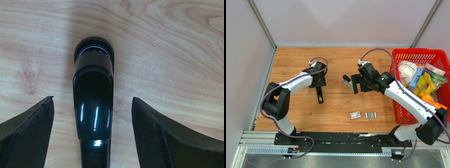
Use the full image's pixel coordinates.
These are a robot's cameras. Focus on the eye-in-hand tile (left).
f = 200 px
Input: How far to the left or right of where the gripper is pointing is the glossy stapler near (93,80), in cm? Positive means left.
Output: -0.1
